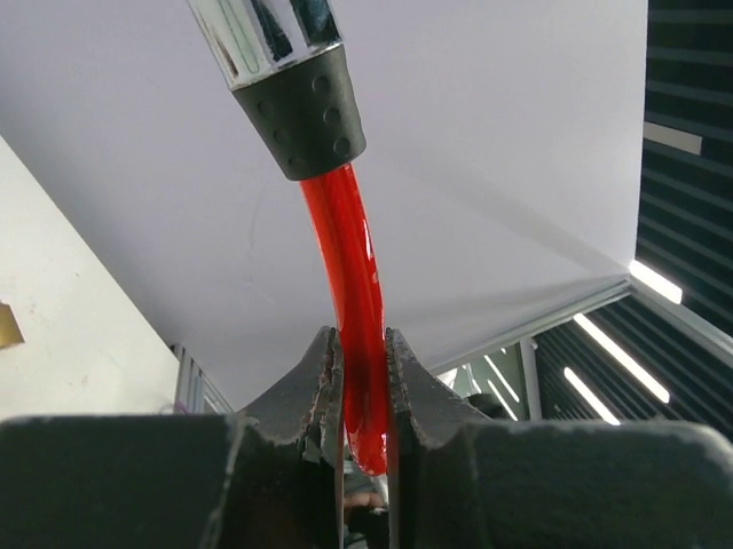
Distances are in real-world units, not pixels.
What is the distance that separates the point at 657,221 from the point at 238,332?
2.525 metres

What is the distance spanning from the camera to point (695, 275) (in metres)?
2.377

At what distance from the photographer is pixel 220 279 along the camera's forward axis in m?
0.751

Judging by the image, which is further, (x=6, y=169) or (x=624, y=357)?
(x=624, y=357)

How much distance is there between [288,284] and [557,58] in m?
0.571

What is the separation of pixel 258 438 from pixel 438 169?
74.3 centimetres

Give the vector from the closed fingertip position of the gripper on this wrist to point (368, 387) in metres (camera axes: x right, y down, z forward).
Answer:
(0.000, 0.011, -0.031)

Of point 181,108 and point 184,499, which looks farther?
point 181,108

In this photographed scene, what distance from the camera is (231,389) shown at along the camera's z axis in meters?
0.878

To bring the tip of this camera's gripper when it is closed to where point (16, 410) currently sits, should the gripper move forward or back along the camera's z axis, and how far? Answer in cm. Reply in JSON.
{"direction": "forward", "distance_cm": 24.4}

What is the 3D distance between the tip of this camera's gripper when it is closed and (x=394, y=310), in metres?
0.728

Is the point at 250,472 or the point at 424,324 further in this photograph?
the point at 424,324

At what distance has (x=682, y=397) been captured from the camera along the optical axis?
2.797 meters

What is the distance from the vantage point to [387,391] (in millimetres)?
117

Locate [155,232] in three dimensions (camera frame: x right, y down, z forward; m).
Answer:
(-0.324, -0.071, 0.683)

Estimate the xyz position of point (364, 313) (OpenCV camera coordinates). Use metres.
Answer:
(-0.001, 0.009, 0.112)

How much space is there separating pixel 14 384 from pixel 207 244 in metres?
0.353

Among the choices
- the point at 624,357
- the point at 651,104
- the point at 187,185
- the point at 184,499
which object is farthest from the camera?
the point at 624,357

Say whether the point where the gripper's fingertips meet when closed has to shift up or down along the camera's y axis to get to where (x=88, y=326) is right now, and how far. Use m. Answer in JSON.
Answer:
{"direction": "down", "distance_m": 0.040}

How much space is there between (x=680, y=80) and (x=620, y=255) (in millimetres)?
1614

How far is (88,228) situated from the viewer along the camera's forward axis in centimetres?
65.3

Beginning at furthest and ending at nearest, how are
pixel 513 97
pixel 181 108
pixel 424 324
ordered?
1. pixel 424 324
2. pixel 513 97
3. pixel 181 108

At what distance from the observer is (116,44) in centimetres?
55.2

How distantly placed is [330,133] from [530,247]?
85.7 centimetres

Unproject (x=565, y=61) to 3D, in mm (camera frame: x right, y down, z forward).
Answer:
(314, -346, 706)

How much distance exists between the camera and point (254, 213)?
70.8 cm

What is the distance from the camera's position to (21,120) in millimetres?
565
